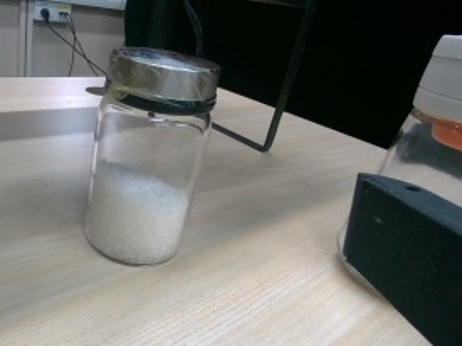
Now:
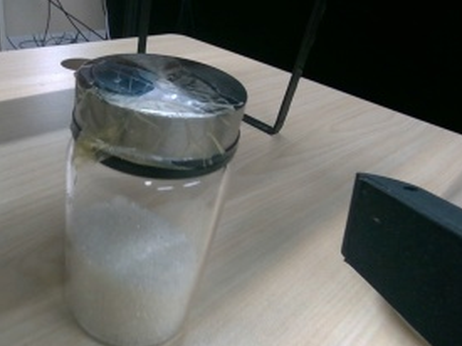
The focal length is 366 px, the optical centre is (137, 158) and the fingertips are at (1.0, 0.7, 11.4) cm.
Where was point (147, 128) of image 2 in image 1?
[154, 75]
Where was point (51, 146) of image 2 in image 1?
[67, 143]
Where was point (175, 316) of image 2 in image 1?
[168, 239]
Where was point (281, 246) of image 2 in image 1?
[258, 220]
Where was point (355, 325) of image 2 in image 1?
[311, 272]
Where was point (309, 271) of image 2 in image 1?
[280, 238]
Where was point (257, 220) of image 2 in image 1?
[241, 203]
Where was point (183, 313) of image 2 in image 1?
[176, 239]
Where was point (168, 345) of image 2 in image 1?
[161, 266]
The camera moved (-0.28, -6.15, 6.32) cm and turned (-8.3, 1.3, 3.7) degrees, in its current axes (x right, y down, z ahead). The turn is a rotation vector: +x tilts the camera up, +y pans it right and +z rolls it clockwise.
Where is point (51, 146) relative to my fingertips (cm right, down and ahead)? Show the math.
In image 1: (67, 143)
Lens distortion: small
Corrected for the turn = (67, 143) rotated by (8.3, -1.3, -3.7) degrees = (55, 94)
Parallax in y = 94 - 146 = -52 px
Pixels from centre = 94 - 158 = -64 px
Depth = (focal length * move down - pixels from centre * move ahead) / parallax = (366 * (-6.15) - (-64) * 6.32) / (-52) = (-2250.9 - (-404.48)) / (-52) = -1846.42 / (-52) = 35.5 cm
Right of the camera = (x - centre x) * depth / focal length = (51 - 137) * 35.5 / 366 = -8.3 cm
Down from the camera = (y - centre y) * depth / focal length = (146 - 158) * 35.5 / 366 = -1.2 cm
Offset = (right, down, depth) - fingertips = (-8.3, -1.2, 35.5) - (1.0, 0.7, 11.4) = (-9.3, -1.9, 24.1) cm
Is that point where the fingertips would close? no
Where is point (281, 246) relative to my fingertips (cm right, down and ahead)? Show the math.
In image 1: (258, 220)
Lens distortion: small
Corrected for the turn = (258, 220) rotated by (8.3, -1.3, -3.7) degrees = (249, 159)
Parallax in y = 159 - 246 = -87 px
Pixels from centre = 159 - 158 = 1 px
Depth = (focal length * move down - pixels from centre * move ahead) / parallax = (366 * (-6.15) - 1 * 6.32) / (-87) = (-2250.9 - 6.32) / (-87) = -2257.22 / (-87) = 25.9 cm
Right of the camera = (x - centre x) * depth / focal length = (281 - 137) * 25.9 / 366 = 10.2 cm
Down from the camera = (y - centre y) * depth / focal length = (246 - 158) * 25.9 / 366 = 6.2 cm
Offset = (right, down, depth) - fingertips = (10.2, 6.2, 25.9) - (1.0, 0.7, 11.4) = (9.2, 5.5, 14.5) cm
Is that point where the fingertips would close? no
